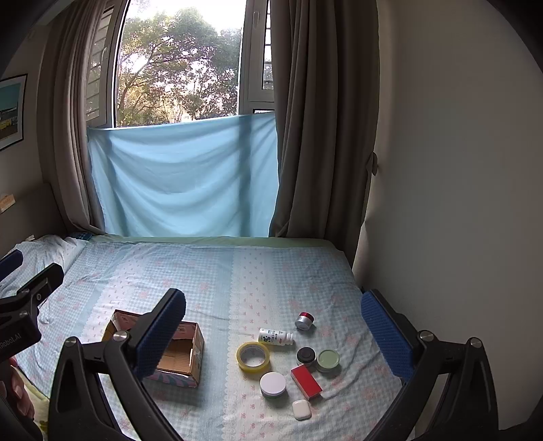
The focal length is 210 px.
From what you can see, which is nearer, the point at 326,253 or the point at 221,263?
the point at 221,263

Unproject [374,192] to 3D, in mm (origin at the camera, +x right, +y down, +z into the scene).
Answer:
(510, -199, 937)

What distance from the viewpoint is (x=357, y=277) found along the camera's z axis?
1.102 metres

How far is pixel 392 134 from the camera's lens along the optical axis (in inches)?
29.07

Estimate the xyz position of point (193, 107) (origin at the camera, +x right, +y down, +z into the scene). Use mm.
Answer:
(-444, -709, 966)

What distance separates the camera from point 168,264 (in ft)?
2.890

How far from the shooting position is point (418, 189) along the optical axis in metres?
0.625

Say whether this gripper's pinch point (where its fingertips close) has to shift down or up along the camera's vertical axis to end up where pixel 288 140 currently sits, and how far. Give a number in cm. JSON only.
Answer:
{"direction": "up", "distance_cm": 43.4}

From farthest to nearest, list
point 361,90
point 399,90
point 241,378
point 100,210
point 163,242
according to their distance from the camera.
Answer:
point 100,210
point 163,242
point 361,90
point 399,90
point 241,378

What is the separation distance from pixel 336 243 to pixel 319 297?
0.471 meters

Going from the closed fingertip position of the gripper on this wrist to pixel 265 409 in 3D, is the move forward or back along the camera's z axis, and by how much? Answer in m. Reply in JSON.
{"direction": "forward", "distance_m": 0.272}

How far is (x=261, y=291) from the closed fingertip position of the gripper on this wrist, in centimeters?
68.3

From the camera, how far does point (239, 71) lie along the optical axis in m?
0.873

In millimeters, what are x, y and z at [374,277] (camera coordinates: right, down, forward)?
(506, 225, 929)

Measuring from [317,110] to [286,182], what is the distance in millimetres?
370

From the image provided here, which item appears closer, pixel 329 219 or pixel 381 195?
pixel 381 195

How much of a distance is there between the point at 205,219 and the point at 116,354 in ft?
4.175

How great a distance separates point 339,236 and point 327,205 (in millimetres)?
207

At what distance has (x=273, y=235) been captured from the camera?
3.888 ft

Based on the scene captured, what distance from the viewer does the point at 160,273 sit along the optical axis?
0.824 metres

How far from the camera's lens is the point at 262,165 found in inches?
44.41

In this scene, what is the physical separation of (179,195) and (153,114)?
0.545 m

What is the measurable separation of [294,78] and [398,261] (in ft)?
2.919

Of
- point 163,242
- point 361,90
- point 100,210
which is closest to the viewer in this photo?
point 361,90

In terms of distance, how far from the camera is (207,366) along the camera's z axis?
508 millimetres

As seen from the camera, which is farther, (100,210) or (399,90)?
(100,210)

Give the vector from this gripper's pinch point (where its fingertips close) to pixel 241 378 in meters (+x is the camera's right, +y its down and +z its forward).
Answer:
(-0.088, 0.382, 0.356)
